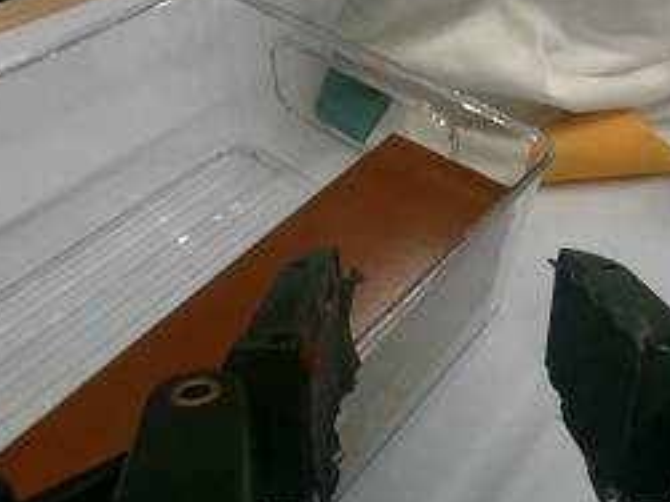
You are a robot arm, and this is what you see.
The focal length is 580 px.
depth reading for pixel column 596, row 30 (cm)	24.2
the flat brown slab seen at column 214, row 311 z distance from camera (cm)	14.9
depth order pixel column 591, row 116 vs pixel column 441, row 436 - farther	pixel column 591, row 116
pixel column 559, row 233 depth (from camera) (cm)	24.3
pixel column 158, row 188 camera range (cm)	27.1
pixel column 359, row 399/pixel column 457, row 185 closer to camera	pixel column 359, row 399
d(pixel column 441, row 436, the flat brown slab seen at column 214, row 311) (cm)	8.8
